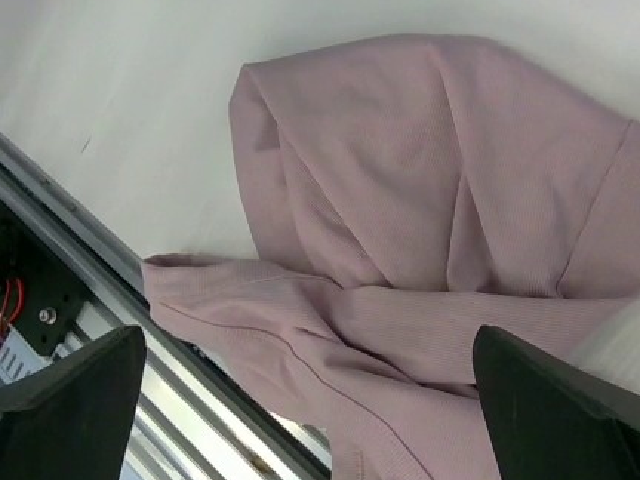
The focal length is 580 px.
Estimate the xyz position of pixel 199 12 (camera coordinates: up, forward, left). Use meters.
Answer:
(0.169, 0.436, 0.090)

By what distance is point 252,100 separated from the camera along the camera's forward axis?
393 millimetres

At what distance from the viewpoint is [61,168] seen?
0.481m

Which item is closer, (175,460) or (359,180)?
(359,180)

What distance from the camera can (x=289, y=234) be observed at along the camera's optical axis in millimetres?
376

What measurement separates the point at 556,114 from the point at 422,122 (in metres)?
0.069

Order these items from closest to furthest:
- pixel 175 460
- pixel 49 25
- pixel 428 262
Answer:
pixel 428 262, pixel 175 460, pixel 49 25

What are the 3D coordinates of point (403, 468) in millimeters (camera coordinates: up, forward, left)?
(-116, 288, -42)

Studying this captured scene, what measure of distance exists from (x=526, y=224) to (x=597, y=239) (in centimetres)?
3.4

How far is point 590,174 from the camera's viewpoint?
0.284 meters

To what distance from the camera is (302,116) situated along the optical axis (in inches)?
13.99

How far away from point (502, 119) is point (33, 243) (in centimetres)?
37.6

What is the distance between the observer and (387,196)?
0.328 m

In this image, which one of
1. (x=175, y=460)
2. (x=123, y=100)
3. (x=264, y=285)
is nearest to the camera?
(x=264, y=285)

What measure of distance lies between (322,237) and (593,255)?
14.7 cm

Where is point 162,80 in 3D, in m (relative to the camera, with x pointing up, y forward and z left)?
(0.121, 0.444, 0.120)

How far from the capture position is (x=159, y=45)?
1.474ft

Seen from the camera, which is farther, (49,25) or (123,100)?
(49,25)

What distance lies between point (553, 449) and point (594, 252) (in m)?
0.209

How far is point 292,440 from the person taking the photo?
1.214 ft

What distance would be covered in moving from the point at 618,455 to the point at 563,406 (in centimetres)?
1.8

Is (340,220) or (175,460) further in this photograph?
(175,460)

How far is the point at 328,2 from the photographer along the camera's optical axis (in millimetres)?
390
